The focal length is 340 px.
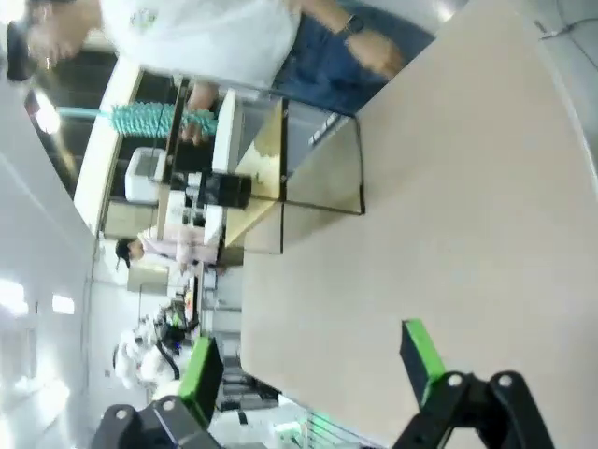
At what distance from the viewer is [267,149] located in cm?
56.3

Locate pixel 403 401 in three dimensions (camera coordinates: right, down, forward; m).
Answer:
(0.156, 0.237, 0.430)

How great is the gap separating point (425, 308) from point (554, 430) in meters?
0.245

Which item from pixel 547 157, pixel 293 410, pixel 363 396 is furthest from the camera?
pixel 293 410

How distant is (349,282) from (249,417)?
68.3cm

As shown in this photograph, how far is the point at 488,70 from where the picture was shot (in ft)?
1.102

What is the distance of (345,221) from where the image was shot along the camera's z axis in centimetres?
63.9

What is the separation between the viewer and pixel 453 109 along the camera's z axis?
1.301 feet

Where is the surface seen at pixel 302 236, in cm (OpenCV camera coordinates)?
(2.1, 0.2, 81.0)

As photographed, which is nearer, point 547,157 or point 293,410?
point 547,157

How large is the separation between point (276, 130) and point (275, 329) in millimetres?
579

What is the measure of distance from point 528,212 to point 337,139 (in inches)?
17.69

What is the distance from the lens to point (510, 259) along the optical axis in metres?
0.301

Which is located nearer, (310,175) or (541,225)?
(541,225)

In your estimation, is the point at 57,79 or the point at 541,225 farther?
the point at 57,79

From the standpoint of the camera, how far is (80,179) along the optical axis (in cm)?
389.6

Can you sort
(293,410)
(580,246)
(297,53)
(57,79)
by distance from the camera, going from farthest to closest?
(57,79)
(293,410)
(297,53)
(580,246)

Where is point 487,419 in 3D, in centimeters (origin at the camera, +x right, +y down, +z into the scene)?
(6.6, 6.3, 9.2)

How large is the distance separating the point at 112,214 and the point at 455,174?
489.6cm

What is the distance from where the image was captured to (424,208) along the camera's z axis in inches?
17.56

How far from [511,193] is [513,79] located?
13.3 centimetres

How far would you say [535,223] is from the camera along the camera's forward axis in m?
0.272

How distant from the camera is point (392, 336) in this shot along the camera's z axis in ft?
1.553
